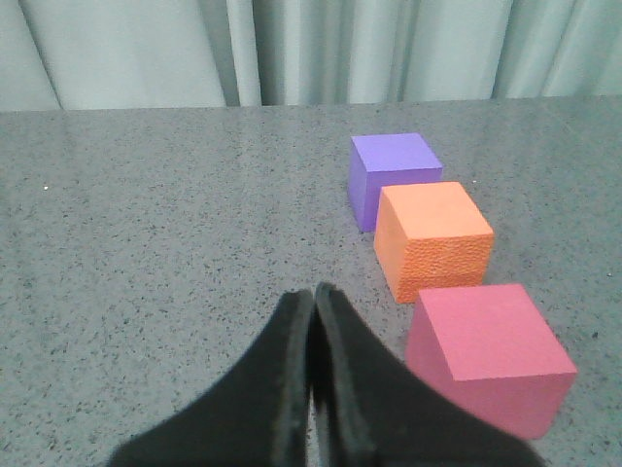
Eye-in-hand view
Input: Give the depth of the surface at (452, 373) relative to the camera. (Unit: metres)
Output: Maybe 0.220 m.
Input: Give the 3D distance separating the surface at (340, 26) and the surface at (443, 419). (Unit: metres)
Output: About 0.593 m.
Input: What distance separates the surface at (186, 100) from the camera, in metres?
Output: Close to 0.595 m.
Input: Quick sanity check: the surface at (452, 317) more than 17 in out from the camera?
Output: nope
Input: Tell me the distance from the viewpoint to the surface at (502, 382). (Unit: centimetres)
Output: Somewhere near 22.0 cm.
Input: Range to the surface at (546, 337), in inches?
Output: Around 9.3 in.
